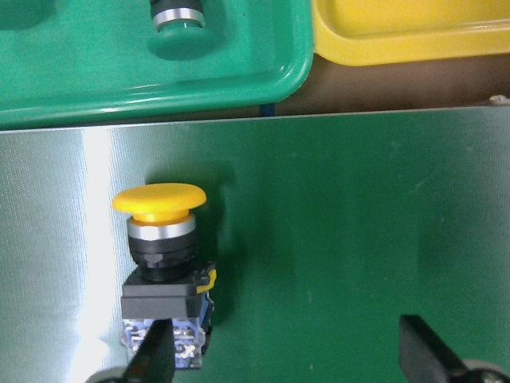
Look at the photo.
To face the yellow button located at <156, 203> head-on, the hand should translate 5.4 centimetres left and 5.4 centimetres up.
